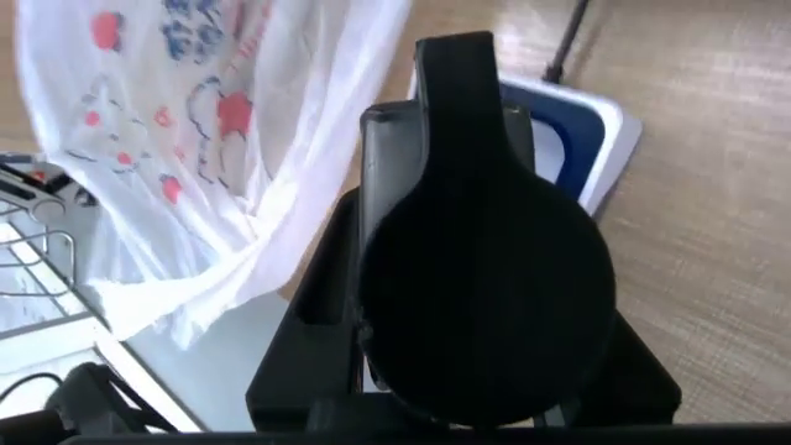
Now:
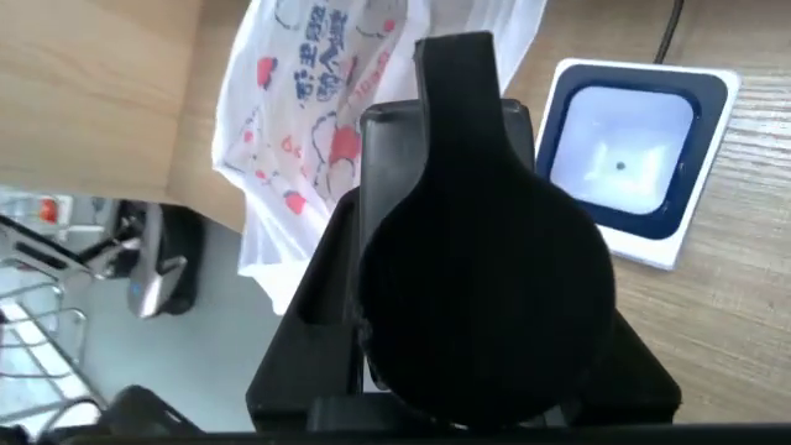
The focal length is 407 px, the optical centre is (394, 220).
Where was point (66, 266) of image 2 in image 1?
[34, 196]
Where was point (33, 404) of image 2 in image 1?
[40, 319]
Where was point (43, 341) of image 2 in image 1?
[38, 260]
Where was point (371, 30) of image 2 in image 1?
out of view
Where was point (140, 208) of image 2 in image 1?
hidden
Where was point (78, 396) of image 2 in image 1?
[78, 313]
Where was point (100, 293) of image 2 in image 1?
[80, 219]
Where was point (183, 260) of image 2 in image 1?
hidden
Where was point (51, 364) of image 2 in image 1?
[49, 282]
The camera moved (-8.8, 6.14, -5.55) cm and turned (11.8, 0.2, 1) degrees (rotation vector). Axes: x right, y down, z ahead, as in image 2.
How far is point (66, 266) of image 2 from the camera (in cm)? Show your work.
Match in image 1: (34, 196)
Lens distortion: small
Without the rotation = (34, 196) rotated by (-11.8, -0.2, -1) degrees = (28, 287)
Parallax in x = 28 − 66 = -38 px
Pixels from centre = 28 − 394 = -366 px
Depth = (focal length × move right − pixels from centre × move ahead) ÷ parallax = (407 × (-8.8) − (-366) × (-5.55)) ÷ (-38) = (-3581.6 − 2031.3) ÷ (-38) = -5612.9 ÷ (-38) = 147.7 cm
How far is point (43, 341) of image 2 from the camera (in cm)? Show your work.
Match in image 1: (38, 260)
Lens distortion: small
Without the rotation = (38, 260) rotated by (-11.8, -0.2, -1) degrees = (21, 355)
Parallax in x = 21 − 43 = -22 px
Pixels from centre = 21 − 394 = -373 px
Depth = (focal length × move right − pixels from centre × move ahead) ÷ parallax = (407 × (-8.8) − (-373) × (-5.55)) ÷ (-22) = (-3581.6 − 2070.15) ÷ (-22) = -5651.75 ÷ (-22) = 256.9 cm
